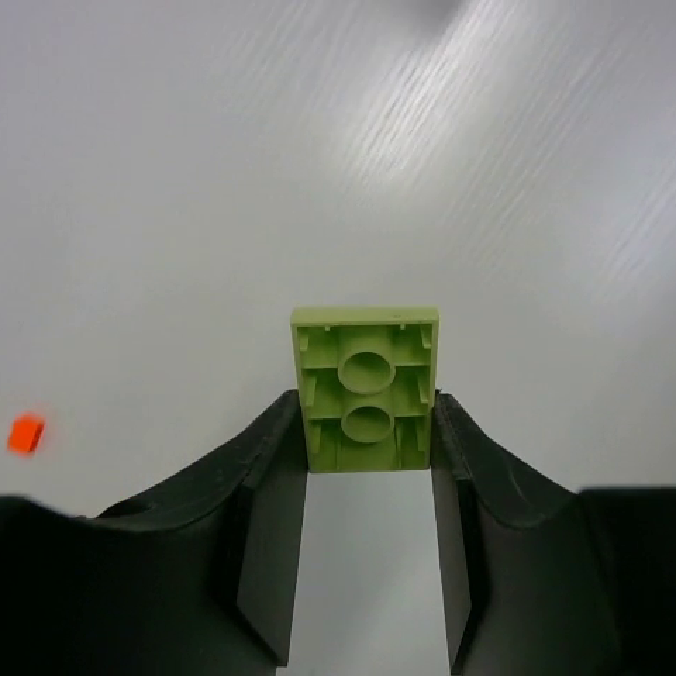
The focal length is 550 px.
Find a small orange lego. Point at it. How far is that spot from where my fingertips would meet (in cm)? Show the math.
Where the fingertips would meet: pixel (370, 407), depth ~ 14.9 cm
Small orange lego: pixel (24, 431), depth ~ 25.8 cm
Forward = object depth - fingertip depth = 25.8 - 14.9 = 10.9 cm
Right of the fingertips ~ -16.8 cm
Down from the fingertips ~ 2.5 cm
Distance = sqrt(forward**2 + right**2 + down**2) = sqrt(10.9**2 + (-16.8)**2 + 2.5**2) = 20.2 cm
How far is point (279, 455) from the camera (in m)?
0.105
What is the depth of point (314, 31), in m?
0.241
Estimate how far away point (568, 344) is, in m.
0.268
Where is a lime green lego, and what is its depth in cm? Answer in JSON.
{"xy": [365, 369], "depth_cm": 12.5}
